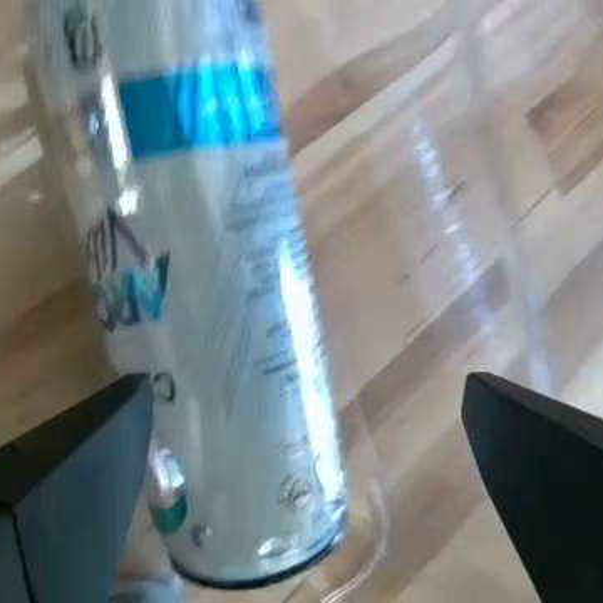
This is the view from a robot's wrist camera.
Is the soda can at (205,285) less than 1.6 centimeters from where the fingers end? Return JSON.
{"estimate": false}
